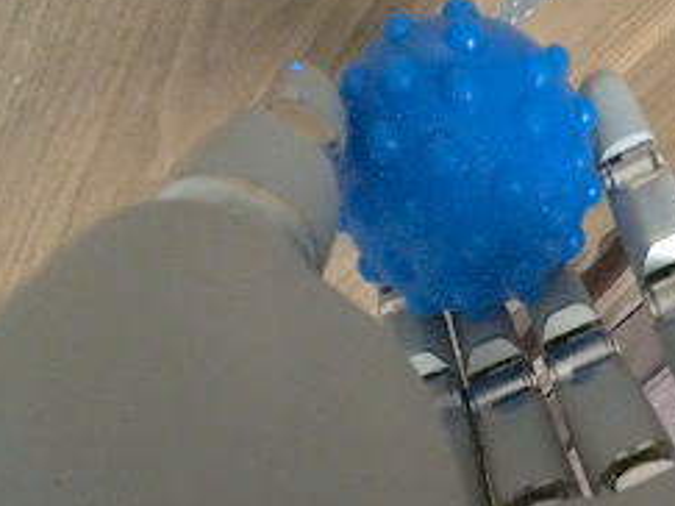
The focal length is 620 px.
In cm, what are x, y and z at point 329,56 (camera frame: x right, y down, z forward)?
(0.1, -6.8, 26.4)

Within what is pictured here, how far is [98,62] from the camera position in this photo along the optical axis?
240 mm

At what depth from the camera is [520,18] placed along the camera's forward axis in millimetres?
276

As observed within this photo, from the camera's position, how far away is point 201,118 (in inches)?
10.64

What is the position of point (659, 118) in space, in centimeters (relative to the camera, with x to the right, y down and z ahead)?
(20.7, -8.2, 37.9)

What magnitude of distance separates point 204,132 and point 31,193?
65mm

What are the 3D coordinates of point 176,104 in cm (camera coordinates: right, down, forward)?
(-5.3, -4.7, 26.2)

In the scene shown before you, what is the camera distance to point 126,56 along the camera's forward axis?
24.1 centimetres

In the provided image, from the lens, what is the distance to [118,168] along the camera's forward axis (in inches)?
10.93

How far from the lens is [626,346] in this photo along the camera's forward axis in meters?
0.438

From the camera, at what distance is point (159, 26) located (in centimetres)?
23.6

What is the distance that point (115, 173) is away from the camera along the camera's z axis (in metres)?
0.280

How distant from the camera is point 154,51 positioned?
24.3cm
